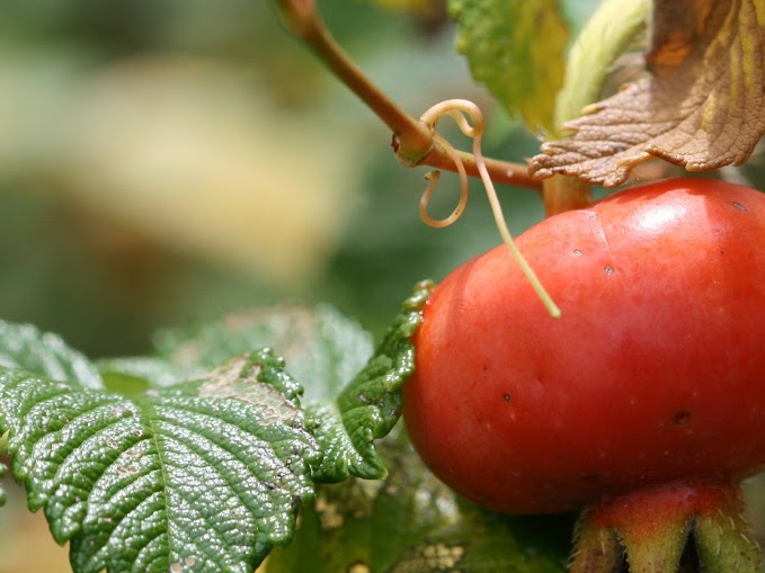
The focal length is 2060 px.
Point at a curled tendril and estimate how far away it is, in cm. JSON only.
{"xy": [474, 133], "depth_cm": 11.4}
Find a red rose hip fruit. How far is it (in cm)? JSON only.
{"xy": [631, 350], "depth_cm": 10.4}
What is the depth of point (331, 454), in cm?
10.8
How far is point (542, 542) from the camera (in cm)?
11.7
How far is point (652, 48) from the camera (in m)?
0.12
